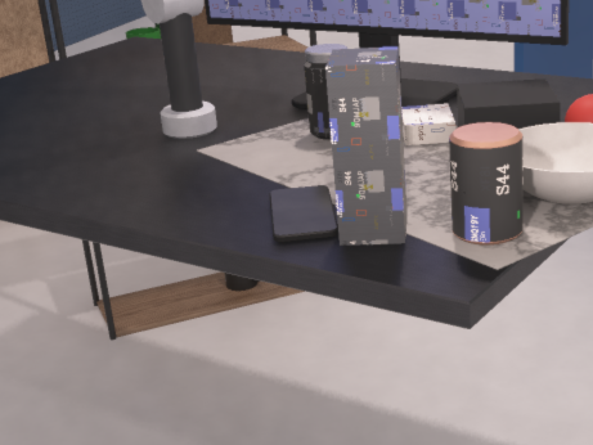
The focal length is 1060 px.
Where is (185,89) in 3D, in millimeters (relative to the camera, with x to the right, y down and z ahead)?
(-152, -184, 1496)

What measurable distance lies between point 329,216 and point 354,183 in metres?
0.094

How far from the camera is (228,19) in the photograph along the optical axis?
5.617 feet

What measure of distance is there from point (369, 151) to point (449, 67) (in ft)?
2.441

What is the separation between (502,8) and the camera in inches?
57.09

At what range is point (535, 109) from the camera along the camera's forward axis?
1.268m

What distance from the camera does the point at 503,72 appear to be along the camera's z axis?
1704 mm

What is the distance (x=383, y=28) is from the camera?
1564 mm

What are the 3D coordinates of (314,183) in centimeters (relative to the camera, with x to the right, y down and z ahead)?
(2.2, -4.8, 129.2)

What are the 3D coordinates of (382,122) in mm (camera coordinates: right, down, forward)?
(85, -99, 1051)

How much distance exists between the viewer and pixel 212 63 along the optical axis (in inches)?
75.48

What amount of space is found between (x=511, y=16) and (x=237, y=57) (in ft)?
2.108

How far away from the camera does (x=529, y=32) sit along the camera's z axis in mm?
1441

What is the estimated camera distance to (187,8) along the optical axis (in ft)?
4.782

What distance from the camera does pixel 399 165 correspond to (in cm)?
106.6
